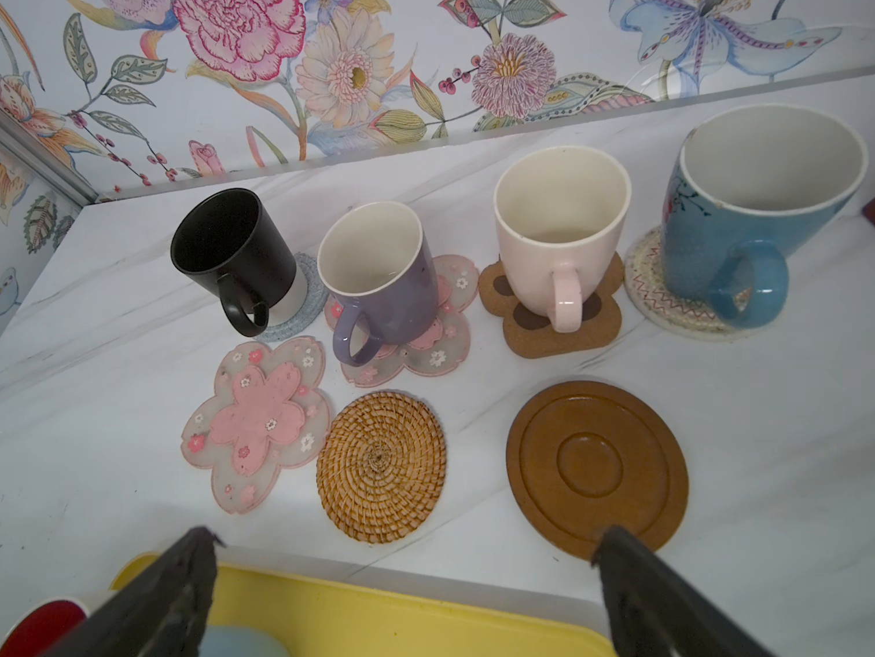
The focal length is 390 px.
Is the separation between the pink flower coaster seen at [252, 434] and the tool tip below 70 cm? Answer yes or no. Yes
is the matte black mug seen at [245, 248] on the gripper's right side
Answer yes or no. No
The rattan coaster seen at [383, 455] is to the right of the end effector, true? Answer yes or no. No
Which way and how far, horizontally and vertically, to line the fingers up with the blue mug seen at [773, 163]? Use a full sentence. You point straight at the blue mug seen at [773, 163] after moving 23.3 cm right and 6.3 cm up.
